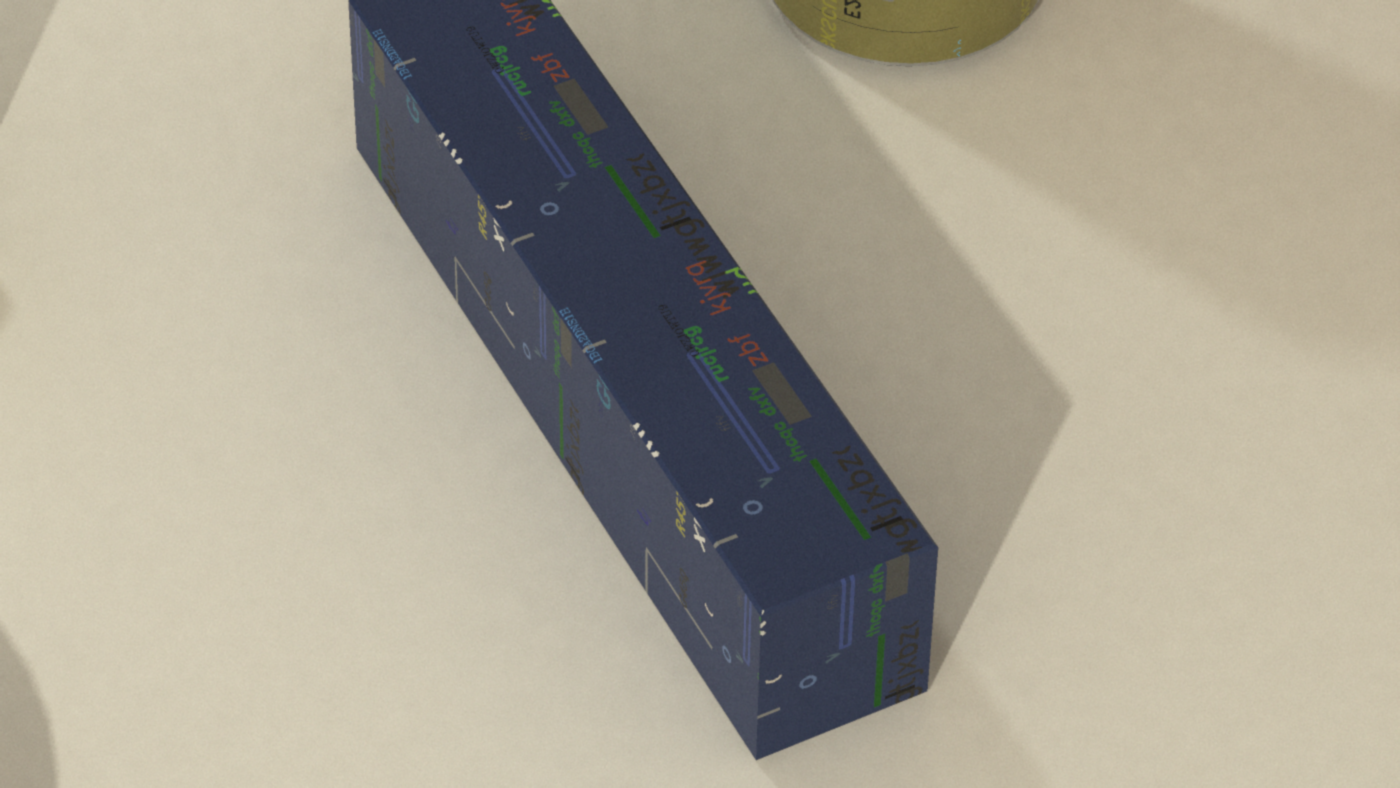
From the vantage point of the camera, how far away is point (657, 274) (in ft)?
3.35

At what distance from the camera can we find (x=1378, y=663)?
1.01 meters

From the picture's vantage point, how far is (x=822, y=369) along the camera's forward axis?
1067 mm

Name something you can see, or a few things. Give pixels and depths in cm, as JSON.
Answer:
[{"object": "box", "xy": [648, 364], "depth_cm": 100.3}]

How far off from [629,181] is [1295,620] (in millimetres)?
168

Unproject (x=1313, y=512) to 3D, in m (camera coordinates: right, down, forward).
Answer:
(0.130, 0.025, 1.041)

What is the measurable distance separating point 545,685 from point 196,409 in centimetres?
10.7

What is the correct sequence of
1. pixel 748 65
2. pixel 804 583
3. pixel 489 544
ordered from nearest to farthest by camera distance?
pixel 804 583
pixel 489 544
pixel 748 65

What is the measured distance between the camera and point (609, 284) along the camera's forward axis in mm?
1018

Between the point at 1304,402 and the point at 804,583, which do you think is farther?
the point at 1304,402

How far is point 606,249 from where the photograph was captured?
102.4cm

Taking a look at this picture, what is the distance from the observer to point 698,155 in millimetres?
1110

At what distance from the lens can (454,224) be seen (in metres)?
1.06

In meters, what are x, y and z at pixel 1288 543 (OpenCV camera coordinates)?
(0.124, 0.032, 1.036)

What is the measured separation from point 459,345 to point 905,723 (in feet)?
0.46

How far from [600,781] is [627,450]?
0.223 feet

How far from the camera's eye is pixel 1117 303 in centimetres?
108.1

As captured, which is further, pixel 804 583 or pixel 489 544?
pixel 489 544
